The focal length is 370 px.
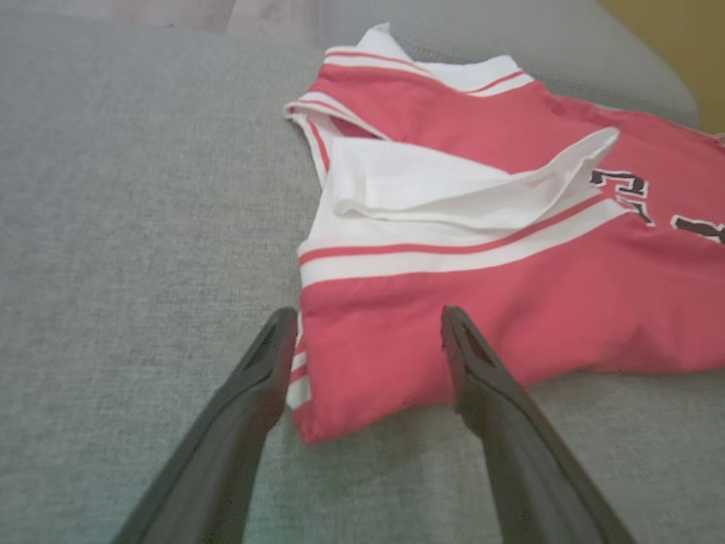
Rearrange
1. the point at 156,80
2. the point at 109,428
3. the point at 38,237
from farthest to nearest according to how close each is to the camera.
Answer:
the point at 156,80, the point at 38,237, the point at 109,428

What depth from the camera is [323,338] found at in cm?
11.4

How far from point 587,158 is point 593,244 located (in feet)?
0.122

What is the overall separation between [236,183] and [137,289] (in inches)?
2.43

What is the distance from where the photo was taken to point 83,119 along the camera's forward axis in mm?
169

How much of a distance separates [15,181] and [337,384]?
0.485 ft

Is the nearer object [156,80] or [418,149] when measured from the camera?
[418,149]

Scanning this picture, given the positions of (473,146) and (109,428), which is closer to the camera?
(109,428)

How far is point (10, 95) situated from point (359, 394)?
0.218m

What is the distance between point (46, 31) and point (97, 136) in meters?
0.127

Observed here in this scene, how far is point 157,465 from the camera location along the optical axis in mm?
95

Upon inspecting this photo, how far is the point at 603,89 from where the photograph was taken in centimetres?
48.8

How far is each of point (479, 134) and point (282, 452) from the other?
0.655 feet

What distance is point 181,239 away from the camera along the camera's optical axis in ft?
0.450

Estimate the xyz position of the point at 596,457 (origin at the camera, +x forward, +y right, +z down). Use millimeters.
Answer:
(119, 80, 63)

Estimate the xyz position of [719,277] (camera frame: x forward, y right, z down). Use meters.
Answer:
(0.171, 0.174, 0.002)

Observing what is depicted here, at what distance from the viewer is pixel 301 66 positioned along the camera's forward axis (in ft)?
0.795

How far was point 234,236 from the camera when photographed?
142 millimetres

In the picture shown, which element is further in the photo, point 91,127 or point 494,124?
point 494,124

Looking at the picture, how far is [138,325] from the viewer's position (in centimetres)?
11.5

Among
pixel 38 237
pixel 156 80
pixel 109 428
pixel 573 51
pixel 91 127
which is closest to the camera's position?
pixel 109 428

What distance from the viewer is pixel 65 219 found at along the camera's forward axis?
133 millimetres

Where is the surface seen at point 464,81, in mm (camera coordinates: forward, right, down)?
(262, 72, -135)
